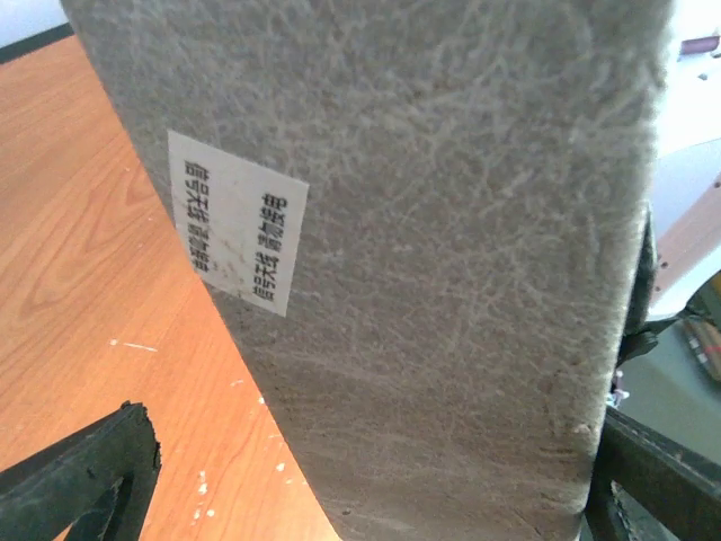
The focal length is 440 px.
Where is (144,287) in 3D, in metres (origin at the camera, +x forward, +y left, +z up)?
(0.377, 0.182, -0.014)

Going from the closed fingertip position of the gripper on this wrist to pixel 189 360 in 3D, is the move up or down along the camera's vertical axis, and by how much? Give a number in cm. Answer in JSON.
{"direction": "down", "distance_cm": 3.7}

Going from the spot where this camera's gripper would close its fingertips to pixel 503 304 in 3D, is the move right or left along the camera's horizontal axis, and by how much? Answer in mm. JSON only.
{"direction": "right", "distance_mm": 18}

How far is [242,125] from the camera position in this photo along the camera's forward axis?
0.06 meters

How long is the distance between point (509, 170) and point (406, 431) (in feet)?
0.18

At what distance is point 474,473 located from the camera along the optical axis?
8.4 centimetres

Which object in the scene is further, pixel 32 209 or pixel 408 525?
pixel 32 209

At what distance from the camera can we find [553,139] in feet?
0.15

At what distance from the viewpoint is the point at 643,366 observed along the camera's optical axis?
68.2 centimetres

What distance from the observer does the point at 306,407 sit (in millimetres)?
89

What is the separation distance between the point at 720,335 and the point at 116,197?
3.146 feet

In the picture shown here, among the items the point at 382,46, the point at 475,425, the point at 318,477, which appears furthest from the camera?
the point at 318,477

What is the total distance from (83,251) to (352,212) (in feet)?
1.28

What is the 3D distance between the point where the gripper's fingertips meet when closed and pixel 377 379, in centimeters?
2.6

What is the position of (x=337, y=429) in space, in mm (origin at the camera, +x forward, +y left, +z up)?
(90, 4, -32)

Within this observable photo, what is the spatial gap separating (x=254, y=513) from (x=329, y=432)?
26.7cm

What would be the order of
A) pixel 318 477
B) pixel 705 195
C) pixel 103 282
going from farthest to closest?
pixel 705 195, pixel 103 282, pixel 318 477

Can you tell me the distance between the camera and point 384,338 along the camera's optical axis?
2.72 inches

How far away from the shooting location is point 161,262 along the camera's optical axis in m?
0.40

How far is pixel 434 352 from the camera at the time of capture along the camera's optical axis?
68 millimetres

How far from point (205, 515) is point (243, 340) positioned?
0.28 metres

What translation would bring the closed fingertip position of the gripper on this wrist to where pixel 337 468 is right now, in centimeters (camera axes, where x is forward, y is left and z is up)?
(0.6, 0.6, -1.0)

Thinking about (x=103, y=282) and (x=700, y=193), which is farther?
(x=700, y=193)

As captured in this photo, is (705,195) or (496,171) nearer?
(496,171)

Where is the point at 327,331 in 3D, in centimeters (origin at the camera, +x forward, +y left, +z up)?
(7.2, 0.5, -1.0)

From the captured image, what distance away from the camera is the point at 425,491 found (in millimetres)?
95
